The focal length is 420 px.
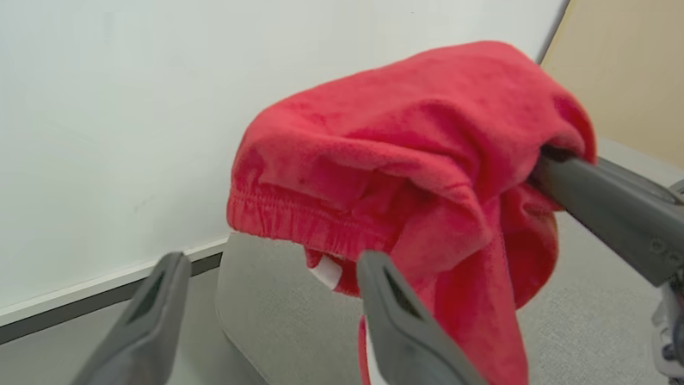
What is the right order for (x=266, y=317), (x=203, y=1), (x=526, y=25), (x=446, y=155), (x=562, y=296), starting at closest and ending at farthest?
(x=446, y=155) → (x=562, y=296) → (x=266, y=317) → (x=203, y=1) → (x=526, y=25)

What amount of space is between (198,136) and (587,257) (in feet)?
1.949

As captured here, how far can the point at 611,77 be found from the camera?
143.8 centimetres

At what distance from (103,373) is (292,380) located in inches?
19.74

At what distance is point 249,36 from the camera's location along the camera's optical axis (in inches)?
27.94

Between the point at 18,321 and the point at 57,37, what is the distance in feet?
1.499

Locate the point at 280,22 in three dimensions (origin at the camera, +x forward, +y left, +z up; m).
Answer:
(0.747, 0.107, 0.293)

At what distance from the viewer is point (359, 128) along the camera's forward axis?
0.151 metres

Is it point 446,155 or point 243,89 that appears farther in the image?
point 243,89

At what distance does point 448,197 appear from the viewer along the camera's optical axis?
145 mm

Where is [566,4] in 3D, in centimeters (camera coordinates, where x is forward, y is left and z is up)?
(162.9, -75.7, 63.7)

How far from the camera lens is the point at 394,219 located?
156 mm

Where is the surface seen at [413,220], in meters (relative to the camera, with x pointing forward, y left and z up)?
(0.153, -0.024, -0.010)

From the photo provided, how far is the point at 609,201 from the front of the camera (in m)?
0.174

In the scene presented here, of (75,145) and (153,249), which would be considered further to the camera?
(153,249)

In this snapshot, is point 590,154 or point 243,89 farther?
point 243,89

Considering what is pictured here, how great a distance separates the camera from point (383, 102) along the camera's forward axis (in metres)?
0.162

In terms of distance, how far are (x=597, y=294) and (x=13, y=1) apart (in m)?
0.734

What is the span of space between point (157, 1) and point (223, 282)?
0.408 meters

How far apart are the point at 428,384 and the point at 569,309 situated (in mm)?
460

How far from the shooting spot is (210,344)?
725 millimetres

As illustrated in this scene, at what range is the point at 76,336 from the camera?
2.119ft

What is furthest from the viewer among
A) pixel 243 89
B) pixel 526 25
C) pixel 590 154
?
pixel 526 25
